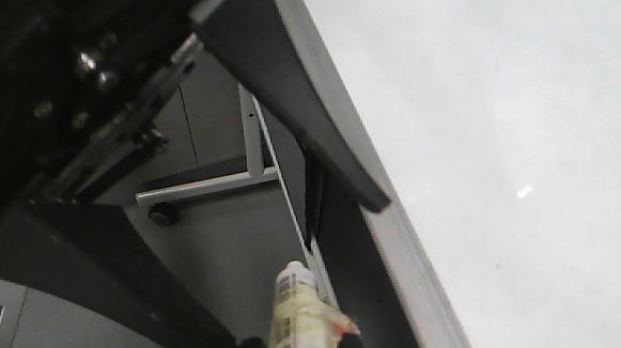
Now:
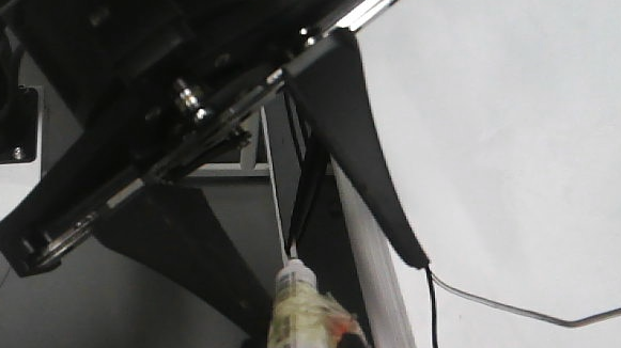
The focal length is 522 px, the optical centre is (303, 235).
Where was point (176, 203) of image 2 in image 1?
moved
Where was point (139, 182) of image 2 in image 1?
moved
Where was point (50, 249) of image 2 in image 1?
moved
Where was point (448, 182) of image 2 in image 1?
[455, 120]
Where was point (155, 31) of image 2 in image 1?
moved
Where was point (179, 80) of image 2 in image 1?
moved
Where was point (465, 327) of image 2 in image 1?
[506, 275]
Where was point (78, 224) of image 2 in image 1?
moved
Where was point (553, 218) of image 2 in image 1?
[584, 130]
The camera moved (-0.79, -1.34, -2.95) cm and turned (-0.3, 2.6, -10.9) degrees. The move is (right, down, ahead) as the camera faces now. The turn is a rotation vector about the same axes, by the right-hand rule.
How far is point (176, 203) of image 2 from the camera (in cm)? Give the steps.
In image 1: it moved, so can't triangulate
Depth by eye ≈ 14.9 cm
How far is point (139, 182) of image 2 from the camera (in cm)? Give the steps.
In image 1: it moved, so can't triangulate
Depth by eye ≈ 14.5 cm
